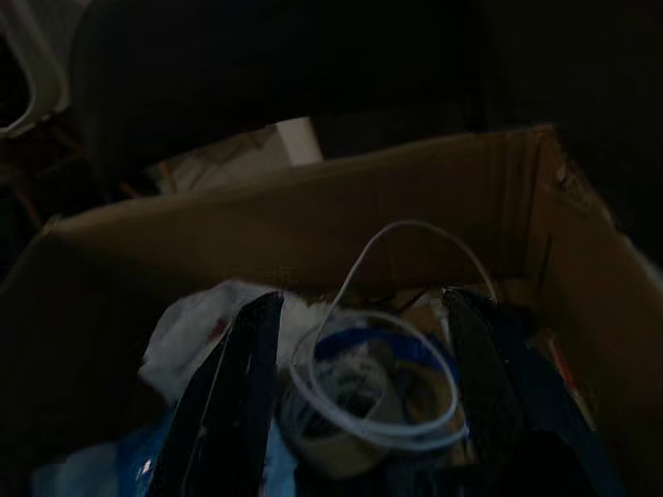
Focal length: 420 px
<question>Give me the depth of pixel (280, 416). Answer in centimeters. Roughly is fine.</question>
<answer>27 cm.</answer>
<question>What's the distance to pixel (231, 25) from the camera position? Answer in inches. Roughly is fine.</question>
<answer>16 in.</answer>
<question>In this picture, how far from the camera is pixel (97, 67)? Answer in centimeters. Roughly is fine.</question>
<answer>44 cm.</answer>
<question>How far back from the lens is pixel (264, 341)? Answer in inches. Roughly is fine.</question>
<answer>3 in.</answer>
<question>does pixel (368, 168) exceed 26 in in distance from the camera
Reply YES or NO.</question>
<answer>NO.</answer>
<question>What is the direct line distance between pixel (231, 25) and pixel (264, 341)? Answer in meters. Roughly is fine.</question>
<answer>0.42 m.</answer>
